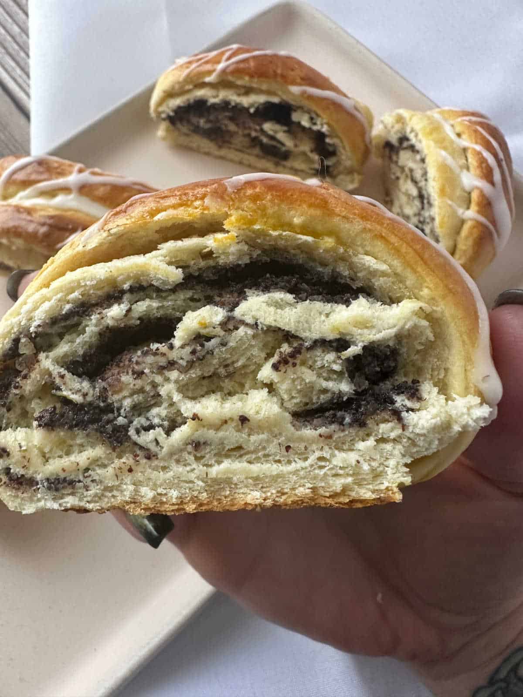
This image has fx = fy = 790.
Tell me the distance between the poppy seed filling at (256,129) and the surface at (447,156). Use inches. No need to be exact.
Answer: 3 in.
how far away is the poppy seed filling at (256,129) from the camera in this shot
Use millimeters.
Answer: 292 mm.
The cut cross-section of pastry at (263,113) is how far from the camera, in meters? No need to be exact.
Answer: 0.29 m.
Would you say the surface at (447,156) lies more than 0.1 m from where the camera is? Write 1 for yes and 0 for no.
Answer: 1
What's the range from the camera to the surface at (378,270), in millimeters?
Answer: 166 mm.
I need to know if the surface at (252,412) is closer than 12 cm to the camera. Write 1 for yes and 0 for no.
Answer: 0
